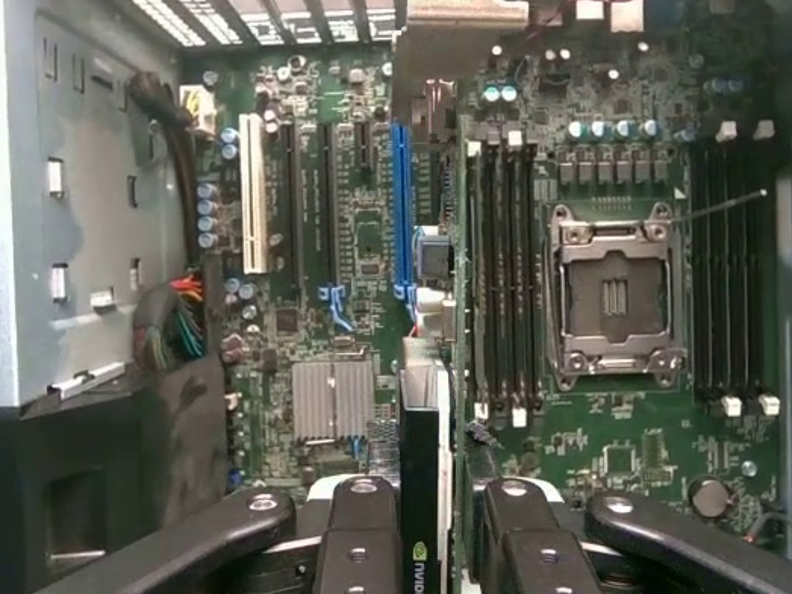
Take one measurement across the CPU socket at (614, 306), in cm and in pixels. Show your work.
Physical span ≈ 8.4 cm
Edge pixels: (610, 222), (618, 375)
Span in the image = √((618 − 610)² + (375 − 222)²) = 153 px
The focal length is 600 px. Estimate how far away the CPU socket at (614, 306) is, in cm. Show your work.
Depth = focal length × physical span / span in the image = 600 × 8.4 / 153 = 32.9 cm
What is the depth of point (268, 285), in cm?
33.4
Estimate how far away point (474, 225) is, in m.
0.327
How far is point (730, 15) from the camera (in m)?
0.308
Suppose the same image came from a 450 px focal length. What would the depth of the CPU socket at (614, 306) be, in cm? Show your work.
Depth = focal length × physical span / span in the image = 450 × 8.4 / 153 = 24.7 cm
